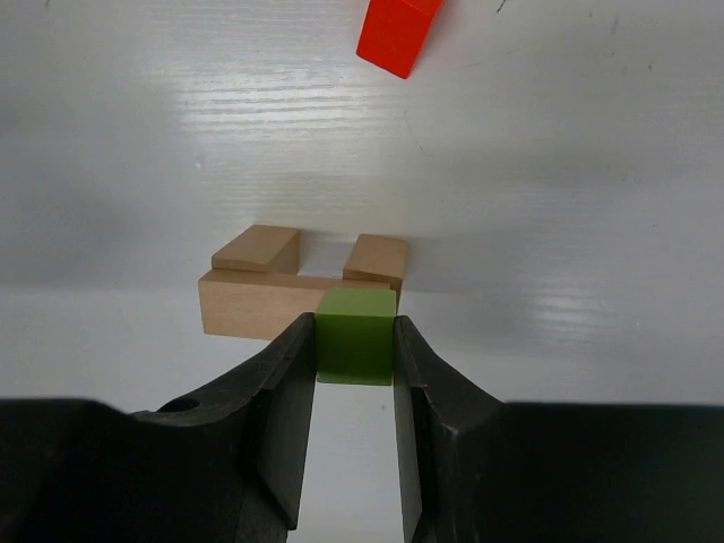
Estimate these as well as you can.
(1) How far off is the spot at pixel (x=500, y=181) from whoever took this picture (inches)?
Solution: I'd estimate 8.1 in.
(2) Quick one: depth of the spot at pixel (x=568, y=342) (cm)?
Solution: The spot at pixel (x=568, y=342) sits about 23.1 cm away.
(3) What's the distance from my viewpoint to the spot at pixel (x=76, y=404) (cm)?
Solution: About 3.4 cm from the camera.
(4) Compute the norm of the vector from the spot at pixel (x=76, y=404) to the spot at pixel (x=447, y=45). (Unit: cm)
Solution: I get 19.6 cm.
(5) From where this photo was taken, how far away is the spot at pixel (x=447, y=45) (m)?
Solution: Roughly 0.189 m.
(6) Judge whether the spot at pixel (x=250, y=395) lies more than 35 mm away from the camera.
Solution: Yep.
